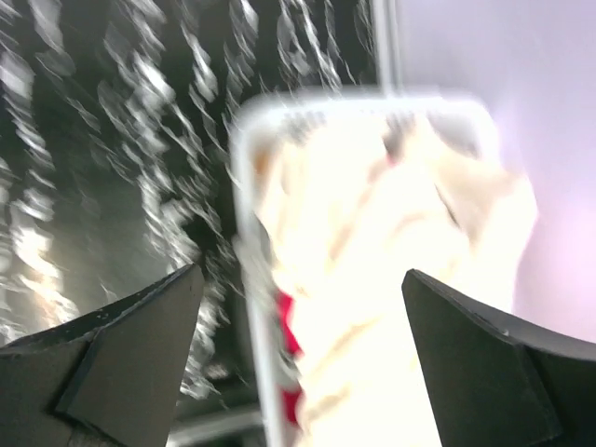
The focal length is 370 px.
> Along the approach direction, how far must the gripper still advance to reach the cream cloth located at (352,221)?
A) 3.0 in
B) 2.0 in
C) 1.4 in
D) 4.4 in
D)
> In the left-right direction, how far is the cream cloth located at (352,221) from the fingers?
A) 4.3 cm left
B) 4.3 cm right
B)
